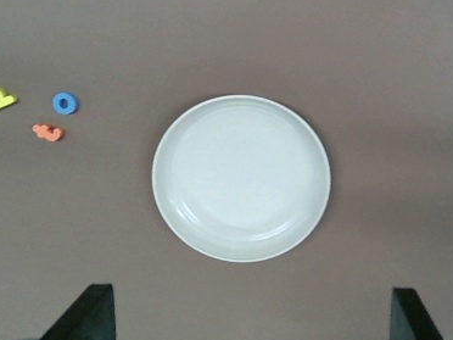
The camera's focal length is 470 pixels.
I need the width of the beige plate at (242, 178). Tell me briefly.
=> Measured across, the beige plate at (242, 178) comes to 20.0 cm.
